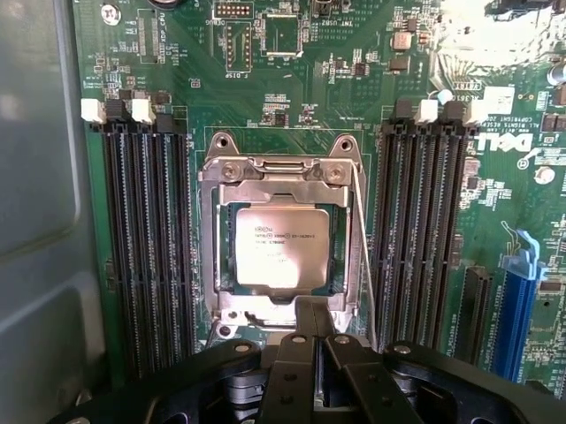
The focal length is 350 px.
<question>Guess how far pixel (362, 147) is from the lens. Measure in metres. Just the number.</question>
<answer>0.157</answer>
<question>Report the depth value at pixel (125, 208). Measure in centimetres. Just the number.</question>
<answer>16.0</answer>
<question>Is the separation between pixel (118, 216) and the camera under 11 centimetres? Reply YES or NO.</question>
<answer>NO</answer>
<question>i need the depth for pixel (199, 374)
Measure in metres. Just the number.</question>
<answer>0.088</answer>
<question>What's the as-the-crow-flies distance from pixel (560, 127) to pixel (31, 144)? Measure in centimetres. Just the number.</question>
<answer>21.9</answer>
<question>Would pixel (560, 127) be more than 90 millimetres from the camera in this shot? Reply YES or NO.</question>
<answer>YES</answer>
